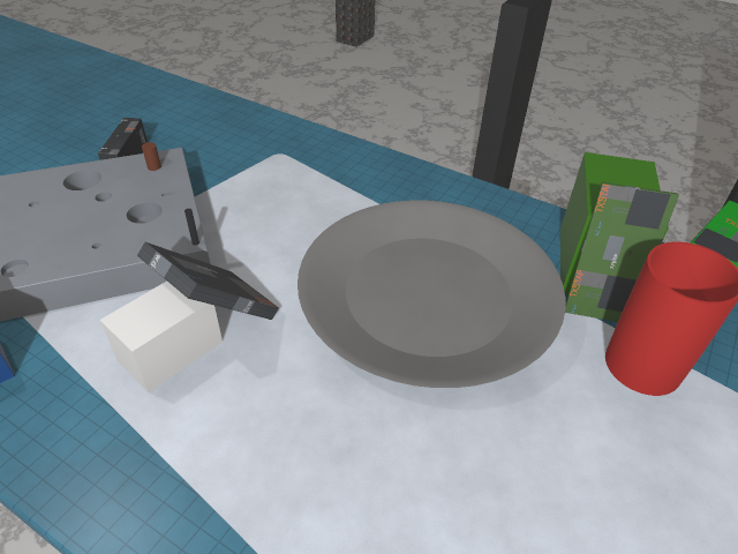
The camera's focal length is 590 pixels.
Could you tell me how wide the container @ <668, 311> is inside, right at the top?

Roughly 64 millimetres

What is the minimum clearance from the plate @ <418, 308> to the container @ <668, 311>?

Roughly 42 millimetres

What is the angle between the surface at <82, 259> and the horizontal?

Roughly 0°

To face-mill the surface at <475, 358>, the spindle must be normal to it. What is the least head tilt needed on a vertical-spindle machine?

Roughly 22°

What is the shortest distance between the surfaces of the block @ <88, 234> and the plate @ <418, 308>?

Roughly 90 millimetres

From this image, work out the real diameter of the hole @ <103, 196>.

Roughly 17 millimetres

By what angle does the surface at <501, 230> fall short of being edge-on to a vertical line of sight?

Roughly 68°

